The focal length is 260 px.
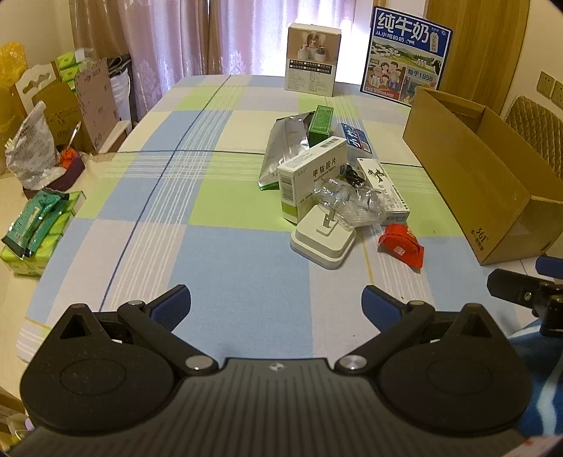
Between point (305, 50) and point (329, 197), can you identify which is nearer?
point (329, 197)

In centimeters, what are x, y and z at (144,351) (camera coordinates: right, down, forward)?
(-3.6, 3.5, 5.9)

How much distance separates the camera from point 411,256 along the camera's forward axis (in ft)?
0.92

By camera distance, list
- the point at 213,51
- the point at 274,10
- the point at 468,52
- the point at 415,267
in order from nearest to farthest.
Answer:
the point at 415,267, the point at 468,52, the point at 274,10, the point at 213,51

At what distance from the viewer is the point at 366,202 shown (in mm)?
306

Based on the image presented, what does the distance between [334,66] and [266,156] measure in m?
0.38

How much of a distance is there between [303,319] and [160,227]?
0.21 meters

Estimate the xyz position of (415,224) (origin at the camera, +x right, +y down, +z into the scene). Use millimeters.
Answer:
(197, 1, 338)

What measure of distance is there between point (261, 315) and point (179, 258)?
0.12 meters

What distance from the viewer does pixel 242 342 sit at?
0.22 metres

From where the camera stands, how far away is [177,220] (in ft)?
1.06

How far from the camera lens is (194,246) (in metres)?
0.30

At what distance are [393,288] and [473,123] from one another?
493mm

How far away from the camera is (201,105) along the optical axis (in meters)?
0.56

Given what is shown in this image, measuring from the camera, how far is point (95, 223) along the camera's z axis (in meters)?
0.31

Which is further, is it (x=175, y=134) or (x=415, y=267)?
(x=175, y=134)

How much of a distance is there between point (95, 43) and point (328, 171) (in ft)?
6.28

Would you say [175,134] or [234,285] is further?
[175,134]

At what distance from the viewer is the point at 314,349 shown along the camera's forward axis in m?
0.22

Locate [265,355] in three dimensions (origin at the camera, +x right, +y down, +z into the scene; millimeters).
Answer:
(-10, 118, 217)

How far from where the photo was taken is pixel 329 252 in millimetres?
271

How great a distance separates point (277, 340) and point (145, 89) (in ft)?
5.79

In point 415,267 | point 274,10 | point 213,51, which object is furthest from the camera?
point 213,51
